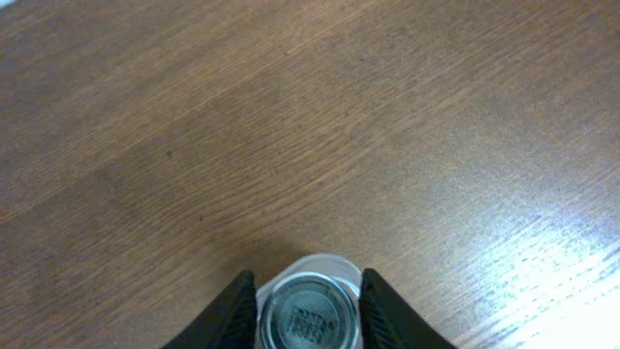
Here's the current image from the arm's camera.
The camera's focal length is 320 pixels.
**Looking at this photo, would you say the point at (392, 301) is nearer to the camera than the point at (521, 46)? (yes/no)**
Yes.

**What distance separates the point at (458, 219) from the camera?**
The distance between the lens and the point at (458, 219) is 0.23m.

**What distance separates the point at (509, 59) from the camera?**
The range from the camera to the point at (509, 59) is 0.24m.

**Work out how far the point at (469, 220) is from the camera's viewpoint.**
The point at (469, 220) is at a depth of 0.23m.

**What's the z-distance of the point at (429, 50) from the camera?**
Measured from the camera, the point at (429, 50) is 0.24m away.

